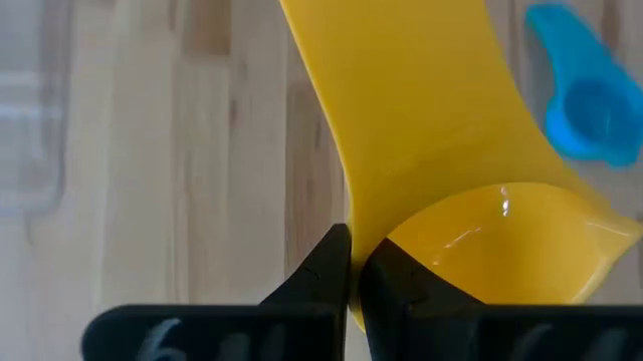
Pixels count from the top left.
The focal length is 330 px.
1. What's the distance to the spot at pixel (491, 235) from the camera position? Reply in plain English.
The depth is 12.6 cm.
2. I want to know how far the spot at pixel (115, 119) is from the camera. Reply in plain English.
24.6 cm.
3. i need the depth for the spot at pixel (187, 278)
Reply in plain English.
The spot at pixel (187, 278) sits about 23.9 cm away.
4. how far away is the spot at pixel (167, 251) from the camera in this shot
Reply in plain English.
The camera is 24.0 cm from the spot at pixel (167, 251).
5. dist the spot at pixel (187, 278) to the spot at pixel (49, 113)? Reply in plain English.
Just about 16.4 cm.
